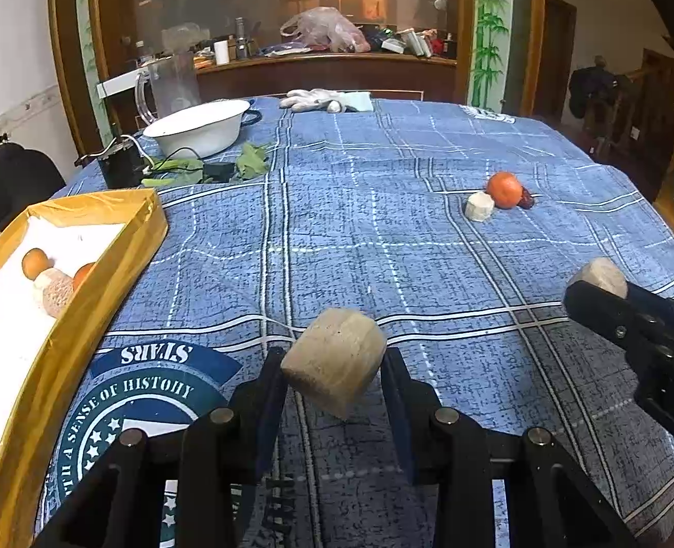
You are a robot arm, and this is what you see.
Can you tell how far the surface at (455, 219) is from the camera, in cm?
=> around 25.9 cm
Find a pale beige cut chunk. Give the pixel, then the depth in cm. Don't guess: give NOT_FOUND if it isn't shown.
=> (335, 368), 9.7 cm
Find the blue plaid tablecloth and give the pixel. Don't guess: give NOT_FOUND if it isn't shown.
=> (338, 235)
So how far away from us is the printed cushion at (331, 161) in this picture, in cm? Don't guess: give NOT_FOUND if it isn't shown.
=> NOT_FOUND
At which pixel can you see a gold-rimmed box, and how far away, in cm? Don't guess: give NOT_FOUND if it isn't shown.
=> (82, 317), 14.6 cm
